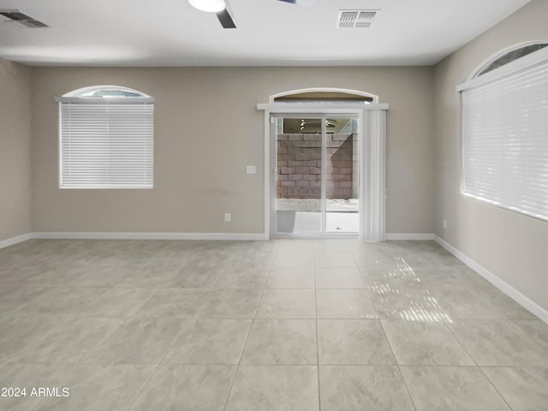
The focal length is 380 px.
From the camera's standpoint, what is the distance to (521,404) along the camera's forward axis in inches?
72.4

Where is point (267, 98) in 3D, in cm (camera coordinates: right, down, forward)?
(-10, -159, 564)

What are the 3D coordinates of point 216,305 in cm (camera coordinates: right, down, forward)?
(-48, 82, 315)

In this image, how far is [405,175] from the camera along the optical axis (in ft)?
18.5

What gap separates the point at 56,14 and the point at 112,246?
291 cm

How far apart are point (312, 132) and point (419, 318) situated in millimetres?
3591

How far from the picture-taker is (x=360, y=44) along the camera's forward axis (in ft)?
14.9

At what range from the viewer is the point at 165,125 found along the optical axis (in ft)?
18.7

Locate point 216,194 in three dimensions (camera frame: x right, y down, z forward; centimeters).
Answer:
(-87, -16, 571)

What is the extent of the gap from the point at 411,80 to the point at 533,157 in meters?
2.84

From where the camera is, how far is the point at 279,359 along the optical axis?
89.4 inches

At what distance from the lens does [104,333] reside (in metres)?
2.63

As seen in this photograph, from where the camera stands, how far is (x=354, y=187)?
19.2 feet

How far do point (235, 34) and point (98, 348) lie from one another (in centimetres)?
340

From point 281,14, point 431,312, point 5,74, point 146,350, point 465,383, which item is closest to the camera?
point 465,383

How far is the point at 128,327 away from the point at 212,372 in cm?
91

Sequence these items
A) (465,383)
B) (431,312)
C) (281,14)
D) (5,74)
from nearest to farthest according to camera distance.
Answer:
(465,383) < (431,312) < (281,14) < (5,74)

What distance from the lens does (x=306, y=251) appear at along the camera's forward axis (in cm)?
509

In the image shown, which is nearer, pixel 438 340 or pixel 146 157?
pixel 438 340

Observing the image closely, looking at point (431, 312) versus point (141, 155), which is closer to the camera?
point (431, 312)

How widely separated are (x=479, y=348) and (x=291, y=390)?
128 centimetres

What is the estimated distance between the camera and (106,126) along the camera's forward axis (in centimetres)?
580

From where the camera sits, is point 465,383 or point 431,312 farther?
point 431,312
